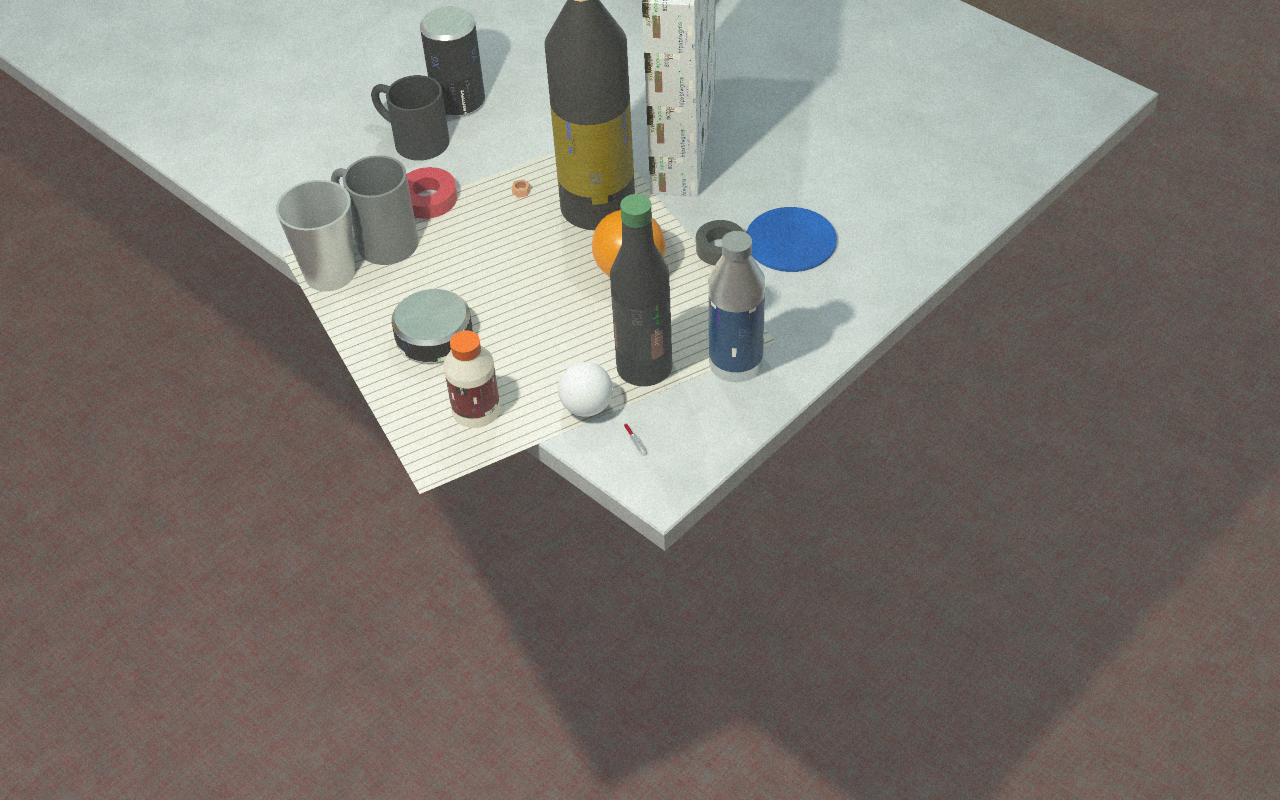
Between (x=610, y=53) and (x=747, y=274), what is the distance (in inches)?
11.46

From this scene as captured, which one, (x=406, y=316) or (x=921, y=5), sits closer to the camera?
(x=406, y=316)

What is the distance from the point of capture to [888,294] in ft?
6.204

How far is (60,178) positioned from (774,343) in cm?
198.7

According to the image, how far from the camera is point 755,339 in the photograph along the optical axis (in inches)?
69.86

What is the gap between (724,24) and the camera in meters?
2.224

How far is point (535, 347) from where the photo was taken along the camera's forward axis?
6.094ft

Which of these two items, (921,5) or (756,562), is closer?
(921,5)

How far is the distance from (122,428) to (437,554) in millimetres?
621

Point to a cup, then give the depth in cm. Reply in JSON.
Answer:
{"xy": [319, 232], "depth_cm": 184.5}

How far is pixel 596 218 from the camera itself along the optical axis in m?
1.962

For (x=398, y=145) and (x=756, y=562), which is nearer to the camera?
(x=398, y=145)

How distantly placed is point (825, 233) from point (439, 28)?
1.712 feet

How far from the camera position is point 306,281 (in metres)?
1.931

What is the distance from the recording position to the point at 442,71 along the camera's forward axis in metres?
2.066

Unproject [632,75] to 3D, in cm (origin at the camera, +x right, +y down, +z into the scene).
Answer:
(-0.9, -40.8, 216.2)

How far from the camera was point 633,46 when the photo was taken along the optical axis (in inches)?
86.65

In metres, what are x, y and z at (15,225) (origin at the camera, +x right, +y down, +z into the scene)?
(-1.181, -0.330, 3.248)
